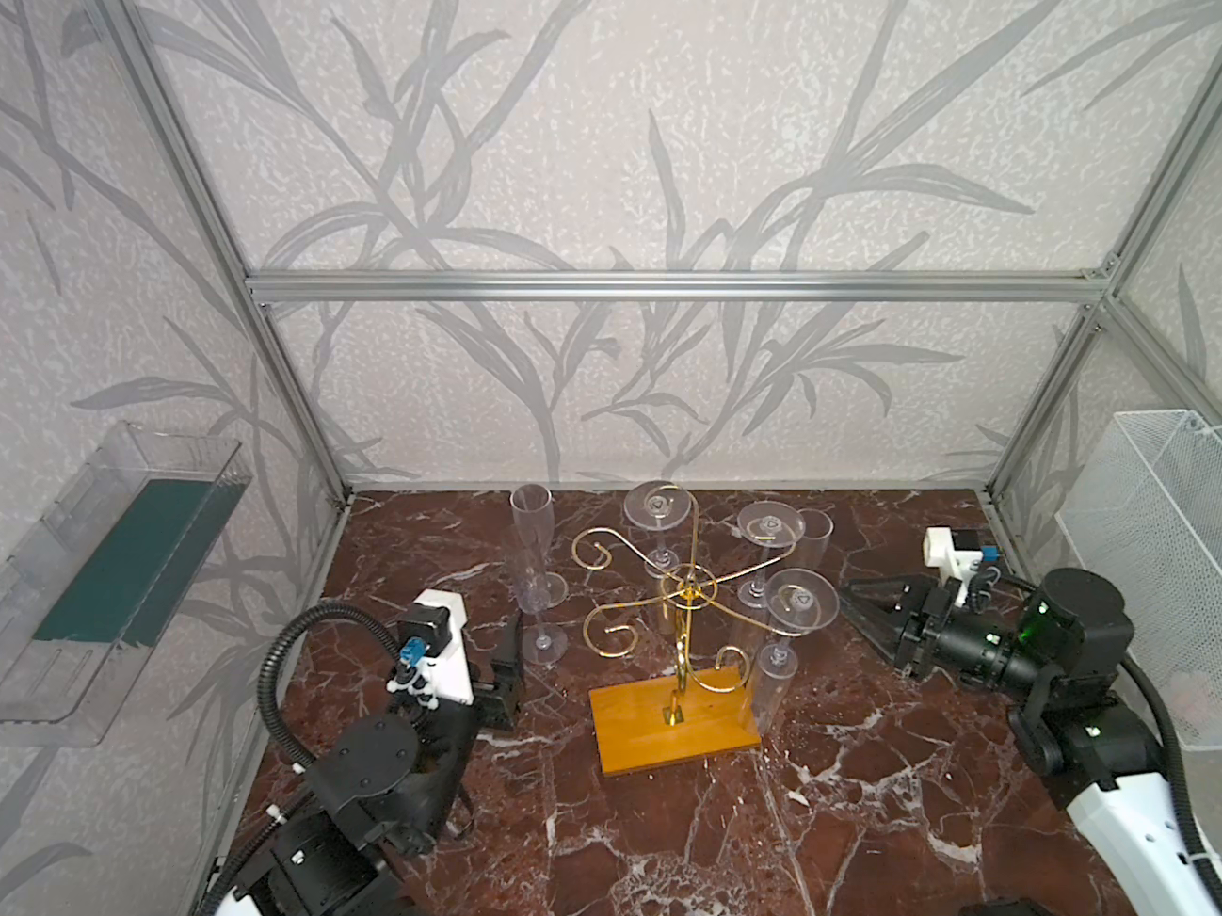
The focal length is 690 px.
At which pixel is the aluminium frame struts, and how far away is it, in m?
(269, 289), 0.960 m
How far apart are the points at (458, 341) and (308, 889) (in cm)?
80.1
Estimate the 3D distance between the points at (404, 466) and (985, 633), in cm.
99.3
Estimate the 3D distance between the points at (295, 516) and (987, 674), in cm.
104.4
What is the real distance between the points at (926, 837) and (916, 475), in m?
0.670
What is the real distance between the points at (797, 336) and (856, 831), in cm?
70.3
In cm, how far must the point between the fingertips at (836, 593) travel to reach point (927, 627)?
10.5
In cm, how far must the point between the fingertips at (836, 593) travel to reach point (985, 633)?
13.4
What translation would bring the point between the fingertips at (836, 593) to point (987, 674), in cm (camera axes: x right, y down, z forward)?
10.7, 6.4, -7.9
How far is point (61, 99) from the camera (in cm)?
68.4
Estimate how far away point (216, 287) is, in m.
0.931
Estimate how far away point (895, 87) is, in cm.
80.4
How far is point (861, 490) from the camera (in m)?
1.248
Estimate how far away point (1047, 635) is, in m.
0.543
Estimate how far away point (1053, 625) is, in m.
0.533
